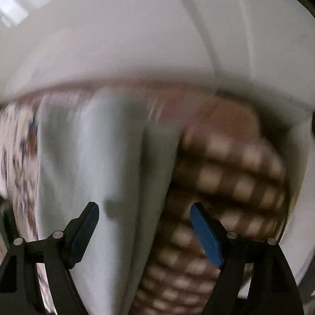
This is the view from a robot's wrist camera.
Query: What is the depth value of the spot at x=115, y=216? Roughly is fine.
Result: approx. 12 cm
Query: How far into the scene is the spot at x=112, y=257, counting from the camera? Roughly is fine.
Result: approx. 12 cm
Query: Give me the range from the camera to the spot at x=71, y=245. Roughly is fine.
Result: approx. 6 cm
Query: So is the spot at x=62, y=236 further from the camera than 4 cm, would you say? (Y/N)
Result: Y
